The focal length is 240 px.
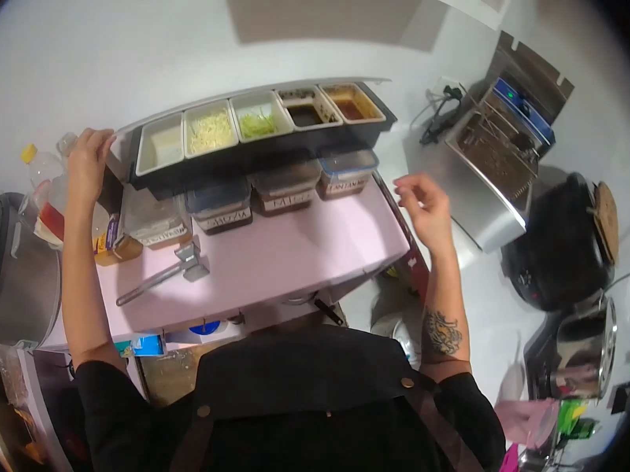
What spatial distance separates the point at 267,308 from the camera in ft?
3.598

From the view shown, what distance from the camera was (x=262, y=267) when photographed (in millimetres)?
470

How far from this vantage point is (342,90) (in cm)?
45.4

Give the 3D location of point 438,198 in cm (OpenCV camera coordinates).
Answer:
(15.7, -4.7, 27.7)

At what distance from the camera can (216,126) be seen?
15.27 inches

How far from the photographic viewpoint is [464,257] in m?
0.545

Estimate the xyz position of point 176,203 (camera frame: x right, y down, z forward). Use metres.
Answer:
(-0.250, -0.059, 0.386)

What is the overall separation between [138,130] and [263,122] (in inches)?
9.67

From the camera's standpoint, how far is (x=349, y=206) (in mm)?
553

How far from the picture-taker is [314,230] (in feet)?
1.705

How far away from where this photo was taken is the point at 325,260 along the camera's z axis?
0.494 meters

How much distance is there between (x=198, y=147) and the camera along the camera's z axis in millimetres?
358

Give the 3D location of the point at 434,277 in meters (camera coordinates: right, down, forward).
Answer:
(0.169, 0.058, 0.311)
